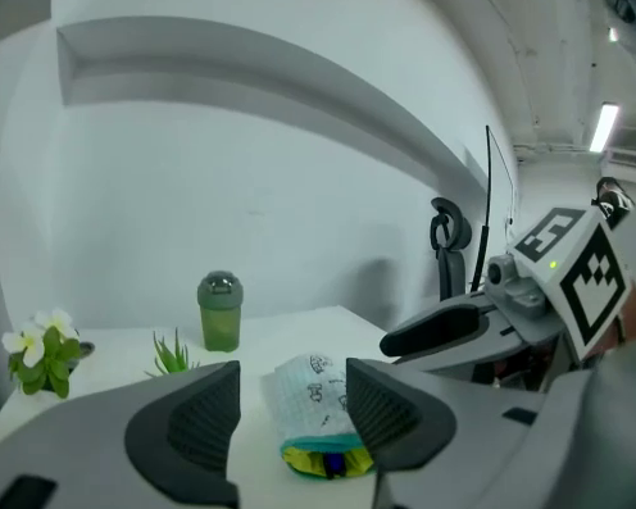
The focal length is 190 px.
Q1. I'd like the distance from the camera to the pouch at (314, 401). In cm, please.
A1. It's 19.2 cm away.

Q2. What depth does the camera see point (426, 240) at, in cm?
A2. About 107.4 cm.

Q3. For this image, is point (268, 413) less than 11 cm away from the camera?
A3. no

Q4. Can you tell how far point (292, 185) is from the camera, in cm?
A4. I'd say 58.0 cm.

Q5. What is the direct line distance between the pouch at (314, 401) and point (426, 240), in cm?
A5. Around 111.5 cm, point to point.

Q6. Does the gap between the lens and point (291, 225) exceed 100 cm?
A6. no

